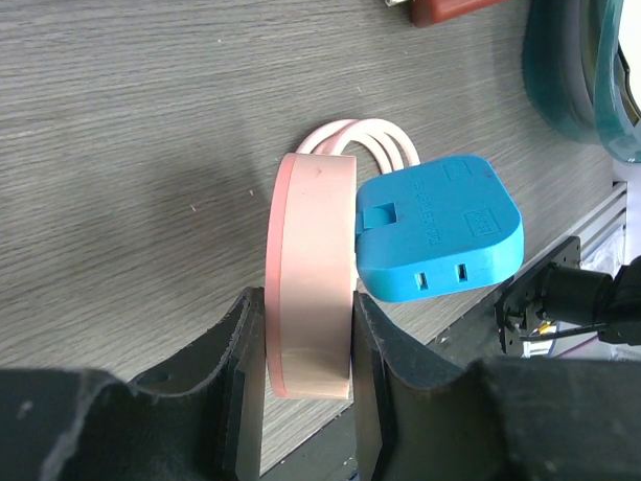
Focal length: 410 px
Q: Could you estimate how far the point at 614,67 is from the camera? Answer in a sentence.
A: It's 0.326 meters away.
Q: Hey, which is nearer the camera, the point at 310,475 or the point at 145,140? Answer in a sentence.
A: That would be the point at 145,140.
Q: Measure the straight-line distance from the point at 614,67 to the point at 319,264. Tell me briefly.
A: Just about 0.339 meters.
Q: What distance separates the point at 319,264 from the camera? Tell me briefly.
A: Maybe 0.127 meters.
